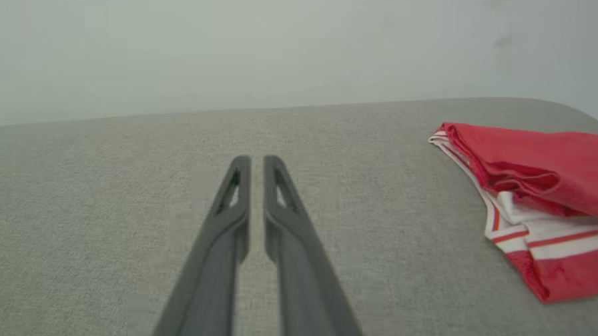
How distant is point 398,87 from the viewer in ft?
2.196

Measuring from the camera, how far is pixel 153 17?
59.2 centimetres

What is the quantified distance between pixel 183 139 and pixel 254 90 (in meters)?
0.304

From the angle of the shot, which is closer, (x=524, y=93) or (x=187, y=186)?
(x=187, y=186)

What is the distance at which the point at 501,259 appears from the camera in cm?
24.6

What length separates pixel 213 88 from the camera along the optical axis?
0.674 meters

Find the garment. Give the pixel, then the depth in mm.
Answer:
(568, 191), 212 mm

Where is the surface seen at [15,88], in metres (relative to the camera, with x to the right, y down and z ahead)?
(-0.689, -0.192, 0.682)

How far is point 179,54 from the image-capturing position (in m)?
0.632

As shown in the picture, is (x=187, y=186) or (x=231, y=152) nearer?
(x=187, y=186)

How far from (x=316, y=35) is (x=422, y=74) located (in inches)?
8.67

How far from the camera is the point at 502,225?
26.0 cm

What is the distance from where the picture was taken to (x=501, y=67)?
643 millimetres

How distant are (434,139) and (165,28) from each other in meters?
0.532

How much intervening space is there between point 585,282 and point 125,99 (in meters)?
0.776

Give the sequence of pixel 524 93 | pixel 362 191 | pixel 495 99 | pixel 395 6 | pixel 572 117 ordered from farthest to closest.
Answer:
pixel 524 93
pixel 395 6
pixel 495 99
pixel 572 117
pixel 362 191

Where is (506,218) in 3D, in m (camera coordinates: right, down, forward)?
(0.149, 0.036, 0.256)

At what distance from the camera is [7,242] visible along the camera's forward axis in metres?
0.264
